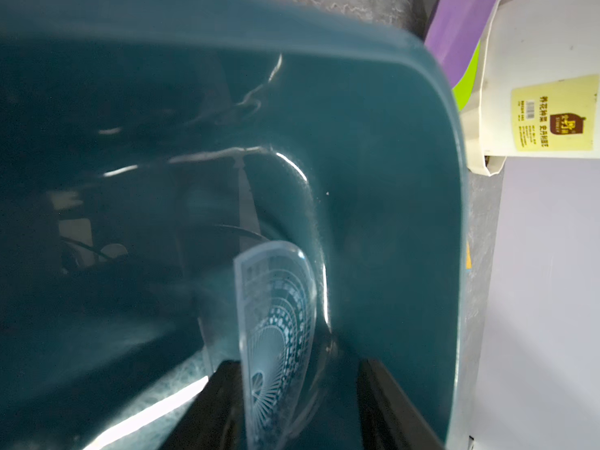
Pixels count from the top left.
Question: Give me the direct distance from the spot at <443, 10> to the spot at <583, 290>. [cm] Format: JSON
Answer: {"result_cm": 44.7}

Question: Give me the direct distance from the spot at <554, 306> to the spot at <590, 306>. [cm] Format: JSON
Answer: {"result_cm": 3.8}

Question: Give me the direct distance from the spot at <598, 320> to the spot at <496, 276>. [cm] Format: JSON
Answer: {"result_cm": 12.4}

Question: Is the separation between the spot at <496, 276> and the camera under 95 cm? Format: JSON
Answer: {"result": true}

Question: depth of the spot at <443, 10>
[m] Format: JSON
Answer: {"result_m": 0.161}

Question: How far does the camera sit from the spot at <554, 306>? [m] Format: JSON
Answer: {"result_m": 0.422}

